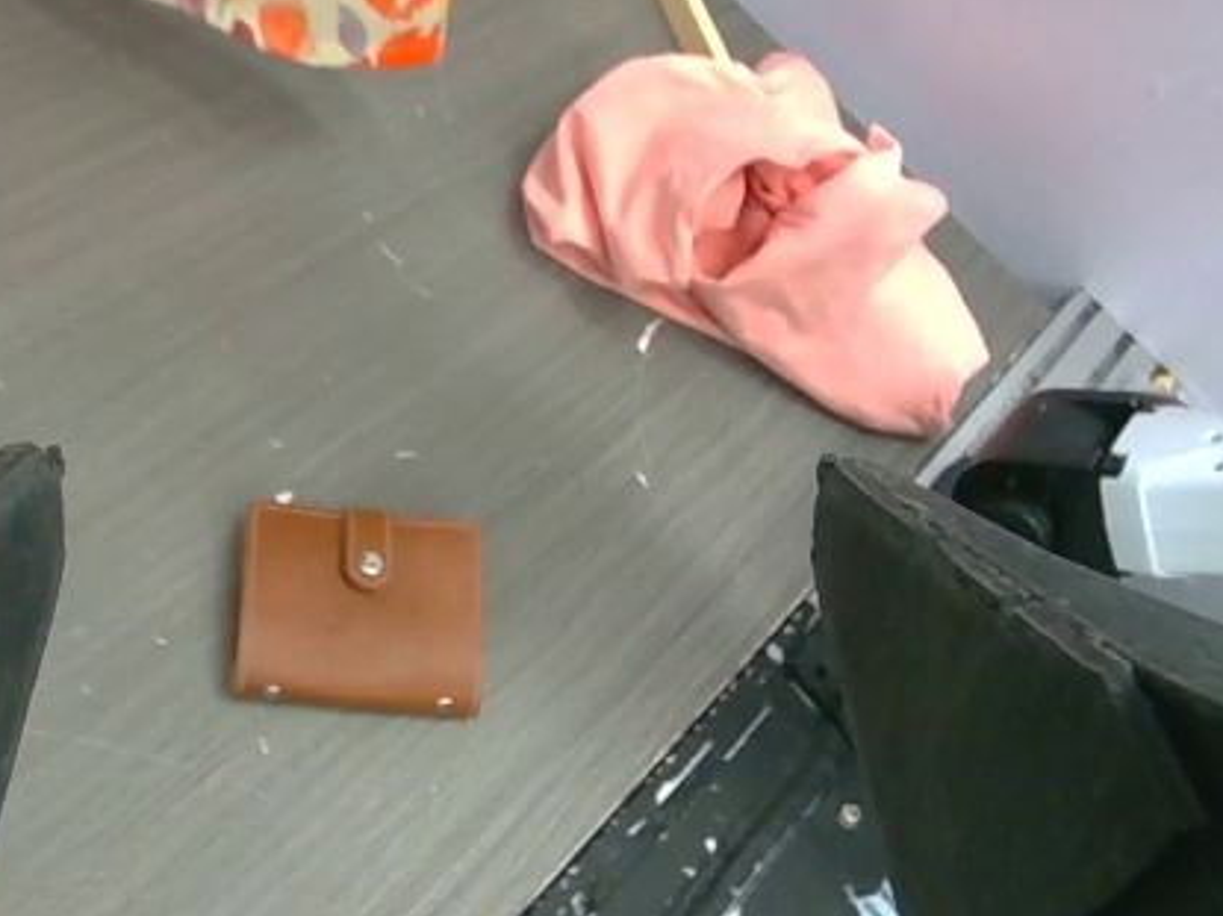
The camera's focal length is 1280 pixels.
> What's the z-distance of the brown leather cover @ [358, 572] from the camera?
20.8 in.
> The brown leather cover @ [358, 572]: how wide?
Probably around 4.0 in.
